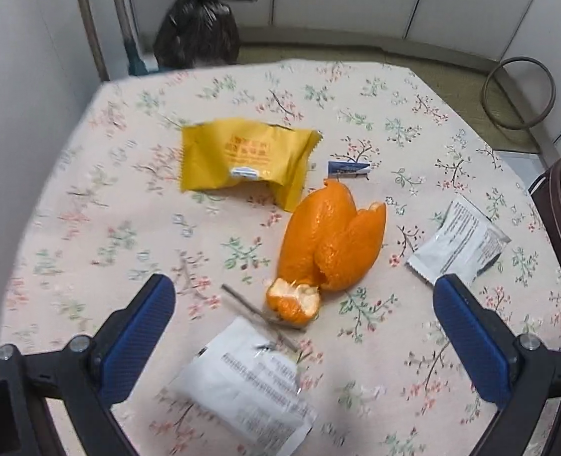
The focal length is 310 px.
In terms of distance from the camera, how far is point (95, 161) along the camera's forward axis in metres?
0.28

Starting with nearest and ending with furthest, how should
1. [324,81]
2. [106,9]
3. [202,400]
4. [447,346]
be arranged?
[202,400], [447,346], [324,81], [106,9]

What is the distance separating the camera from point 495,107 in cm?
75.2

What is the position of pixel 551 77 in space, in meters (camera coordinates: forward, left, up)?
(0.532, -0.766, 0.400)

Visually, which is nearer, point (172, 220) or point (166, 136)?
point (172, 220)

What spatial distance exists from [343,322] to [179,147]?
0.727 feet

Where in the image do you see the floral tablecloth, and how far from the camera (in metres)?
(117,227), 0.252 metres

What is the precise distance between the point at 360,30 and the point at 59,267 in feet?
2.87

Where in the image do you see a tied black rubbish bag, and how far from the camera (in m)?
(197, 27), 0.526 m

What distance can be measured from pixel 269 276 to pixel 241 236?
0.139ft

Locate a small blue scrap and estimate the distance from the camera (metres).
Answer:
(347,168), 0.291 metres

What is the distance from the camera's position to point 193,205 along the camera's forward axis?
10.48 inches

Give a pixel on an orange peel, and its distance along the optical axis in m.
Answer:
(331,242), 0.214 m

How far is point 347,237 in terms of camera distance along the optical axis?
21.7 centimetres

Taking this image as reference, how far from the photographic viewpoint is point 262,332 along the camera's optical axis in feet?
0.75

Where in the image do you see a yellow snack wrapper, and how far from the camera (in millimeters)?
(242, 162), 245 millimeters

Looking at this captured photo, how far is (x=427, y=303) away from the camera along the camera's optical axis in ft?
0.79

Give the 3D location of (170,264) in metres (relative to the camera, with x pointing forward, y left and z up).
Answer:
(0.246, 0.092, -0.032)

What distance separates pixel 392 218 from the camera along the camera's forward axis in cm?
27.5

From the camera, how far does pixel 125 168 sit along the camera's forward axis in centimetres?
27.4

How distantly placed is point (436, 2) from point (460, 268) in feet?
2.59

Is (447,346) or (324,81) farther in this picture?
(324,81)
